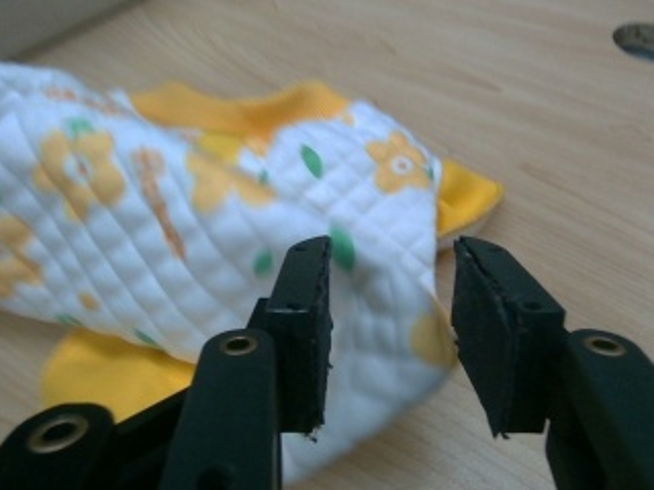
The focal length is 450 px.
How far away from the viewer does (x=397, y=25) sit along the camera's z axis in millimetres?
299

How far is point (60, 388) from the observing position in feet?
0.481

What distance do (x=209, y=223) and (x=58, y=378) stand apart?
8.6 cm

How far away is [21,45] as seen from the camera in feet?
0.955

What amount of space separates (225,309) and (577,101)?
23.1cm

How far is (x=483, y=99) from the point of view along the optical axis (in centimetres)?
24.8

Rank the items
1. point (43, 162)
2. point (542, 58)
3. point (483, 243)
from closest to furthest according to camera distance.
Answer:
point (483, 243), point (43, 162), point (542, 58)

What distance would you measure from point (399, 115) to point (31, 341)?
0.655 ft

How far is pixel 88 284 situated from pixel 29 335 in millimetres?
68

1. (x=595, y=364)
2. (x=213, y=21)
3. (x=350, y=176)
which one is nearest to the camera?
(x=595, y=364)

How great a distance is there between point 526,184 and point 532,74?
94 millimetres

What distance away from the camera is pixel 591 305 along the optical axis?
0.169 metres

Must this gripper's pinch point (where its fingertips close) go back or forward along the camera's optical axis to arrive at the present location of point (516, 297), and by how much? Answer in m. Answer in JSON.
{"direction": "back", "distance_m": 0.038}

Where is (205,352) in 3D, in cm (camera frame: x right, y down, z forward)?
(-1.8, 1.6, 6.7)

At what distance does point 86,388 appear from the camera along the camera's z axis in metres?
0.145

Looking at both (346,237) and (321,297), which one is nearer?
(321,297)

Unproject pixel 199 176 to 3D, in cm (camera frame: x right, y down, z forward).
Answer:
(-3.1, -1.7, 11.2)

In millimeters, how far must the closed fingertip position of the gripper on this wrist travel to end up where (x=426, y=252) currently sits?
46

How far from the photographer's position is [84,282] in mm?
134

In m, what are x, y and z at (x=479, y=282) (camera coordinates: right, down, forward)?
(0.029, 0.007, 0.084)

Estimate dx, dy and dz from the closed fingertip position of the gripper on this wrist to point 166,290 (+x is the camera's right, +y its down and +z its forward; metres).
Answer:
(-0.060, 0.006, 0.013)

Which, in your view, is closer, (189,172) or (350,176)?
(189,172)

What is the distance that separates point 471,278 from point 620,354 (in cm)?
3.1

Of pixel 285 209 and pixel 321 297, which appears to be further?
pixel 285 209

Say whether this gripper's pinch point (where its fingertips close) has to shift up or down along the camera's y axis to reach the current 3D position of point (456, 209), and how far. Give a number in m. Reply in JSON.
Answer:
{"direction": "up", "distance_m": 0.021}

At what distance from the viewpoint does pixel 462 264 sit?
93 millimetres

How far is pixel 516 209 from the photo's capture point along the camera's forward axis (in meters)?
0.200
